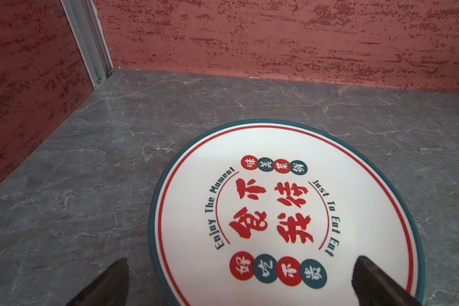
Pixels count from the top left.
Question: After going 4.9 cm forward, am I still short of the teal-and-red-rimmed plate near (283, 213)? (Y/N)
Answer: Y.

Question: How far left or right should I steer the arm to line up with the teal-and-red-rimmed plate near (283, 213)?
Answer: Right 3.6 cm.

